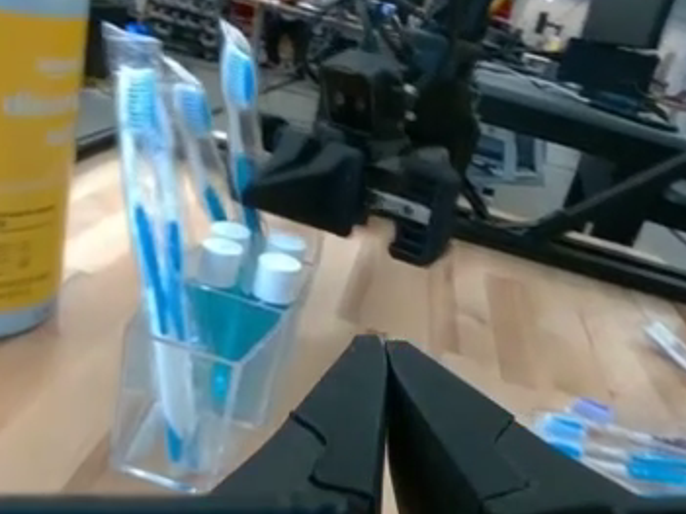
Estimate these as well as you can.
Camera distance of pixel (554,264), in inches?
Close to 29.4in.
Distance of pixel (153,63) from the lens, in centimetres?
30.8cm, roughly.
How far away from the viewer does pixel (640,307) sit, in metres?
Its depth is about 0.692m.
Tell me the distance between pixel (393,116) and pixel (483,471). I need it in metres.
My estimate is 0.378m.
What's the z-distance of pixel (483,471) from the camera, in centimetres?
The depth is 6.3cm.
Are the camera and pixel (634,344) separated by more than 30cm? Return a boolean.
True
